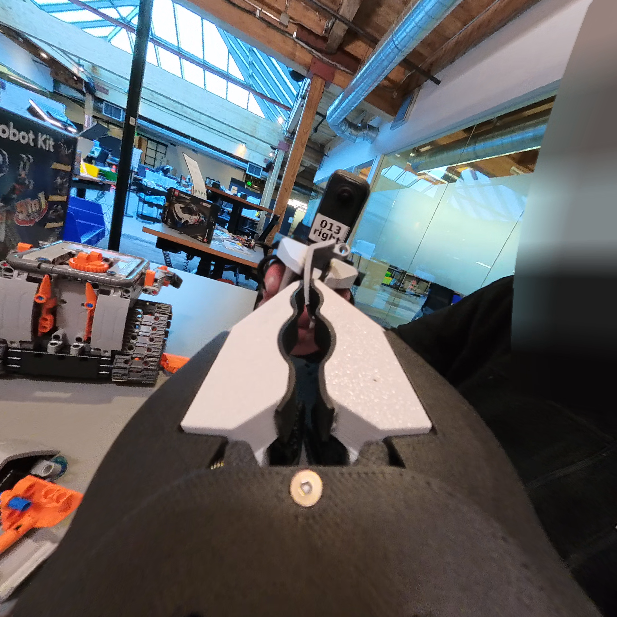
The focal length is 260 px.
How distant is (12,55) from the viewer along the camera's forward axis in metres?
4.661

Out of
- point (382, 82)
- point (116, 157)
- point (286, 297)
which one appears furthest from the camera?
point (116, 157)

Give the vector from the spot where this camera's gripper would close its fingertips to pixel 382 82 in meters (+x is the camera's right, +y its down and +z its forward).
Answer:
(1.047, -3.162, 3.492)

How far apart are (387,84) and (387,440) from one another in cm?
494.0

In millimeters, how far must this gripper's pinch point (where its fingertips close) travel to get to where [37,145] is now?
441

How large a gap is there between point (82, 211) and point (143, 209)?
17.070ft

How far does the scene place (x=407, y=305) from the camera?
14.053ft

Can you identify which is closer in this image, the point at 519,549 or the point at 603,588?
the point at 519,549

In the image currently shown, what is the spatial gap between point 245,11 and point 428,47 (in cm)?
222.3

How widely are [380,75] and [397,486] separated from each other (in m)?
3.529

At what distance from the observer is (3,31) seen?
14.966 ft

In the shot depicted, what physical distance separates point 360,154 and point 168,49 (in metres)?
3.949

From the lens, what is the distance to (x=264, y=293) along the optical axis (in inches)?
9.43

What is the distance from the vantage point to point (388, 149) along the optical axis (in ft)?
12.590

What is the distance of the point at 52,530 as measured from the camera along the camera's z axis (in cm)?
15.5

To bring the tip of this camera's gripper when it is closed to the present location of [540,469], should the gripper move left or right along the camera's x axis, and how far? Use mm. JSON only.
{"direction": "right", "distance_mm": 217}

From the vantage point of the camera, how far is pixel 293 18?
10.523 feet

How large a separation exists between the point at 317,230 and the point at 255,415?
0.836 ft

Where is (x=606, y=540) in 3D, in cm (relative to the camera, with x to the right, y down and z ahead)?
(21.9, 17.1, 19.0)

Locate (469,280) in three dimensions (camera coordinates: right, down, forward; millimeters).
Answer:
(1354, -234, 2179)

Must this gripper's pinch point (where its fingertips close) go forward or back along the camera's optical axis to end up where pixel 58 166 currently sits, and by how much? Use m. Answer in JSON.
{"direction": "forward", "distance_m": 0.230}

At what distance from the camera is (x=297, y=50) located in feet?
10.997

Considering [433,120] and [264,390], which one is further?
[433,120]

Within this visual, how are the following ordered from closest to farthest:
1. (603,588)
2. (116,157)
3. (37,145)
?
(603,588), (37,145), (116,157)

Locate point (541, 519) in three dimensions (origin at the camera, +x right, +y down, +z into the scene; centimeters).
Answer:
(19.8, 18.0, 22.1)

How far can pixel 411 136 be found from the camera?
3.328 metres

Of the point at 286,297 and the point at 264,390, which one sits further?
the point at 286,297
